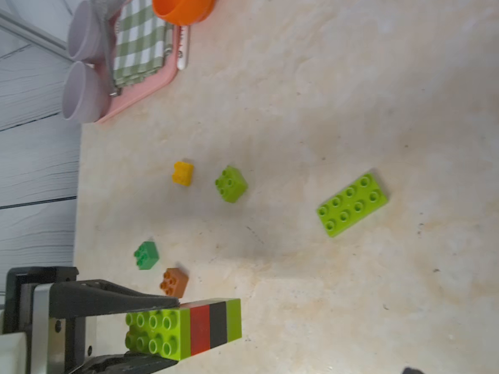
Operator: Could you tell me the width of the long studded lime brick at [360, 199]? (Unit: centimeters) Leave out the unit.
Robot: 3.2
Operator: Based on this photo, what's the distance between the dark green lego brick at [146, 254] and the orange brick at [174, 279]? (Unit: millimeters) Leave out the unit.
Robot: 81
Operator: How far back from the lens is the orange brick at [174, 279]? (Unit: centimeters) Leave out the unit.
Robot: 40.7
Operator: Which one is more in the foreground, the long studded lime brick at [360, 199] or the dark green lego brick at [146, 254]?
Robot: long studded lime brick
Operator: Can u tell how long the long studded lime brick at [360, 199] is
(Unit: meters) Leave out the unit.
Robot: 0.063
